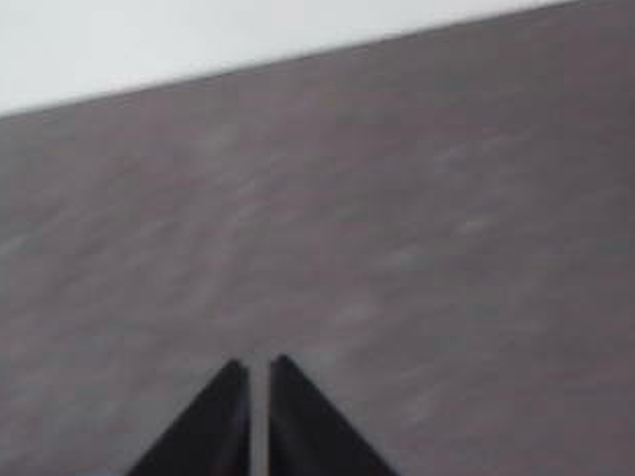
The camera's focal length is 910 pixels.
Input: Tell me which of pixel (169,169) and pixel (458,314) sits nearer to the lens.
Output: Pixel (458,314).
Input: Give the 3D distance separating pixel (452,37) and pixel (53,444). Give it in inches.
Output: 17.4 inches.
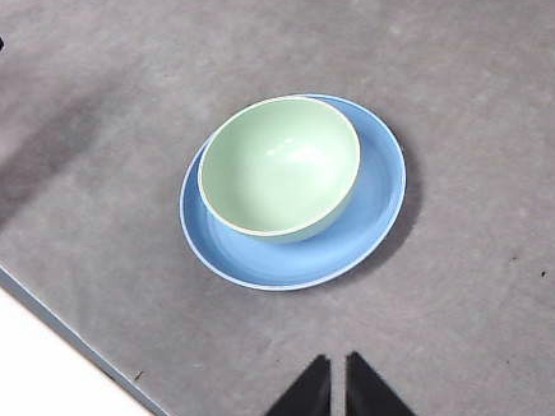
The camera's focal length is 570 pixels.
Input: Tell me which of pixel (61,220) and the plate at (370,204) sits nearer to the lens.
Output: The plate at (370,204).
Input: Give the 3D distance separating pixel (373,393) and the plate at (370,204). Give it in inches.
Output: 15.6 inches.
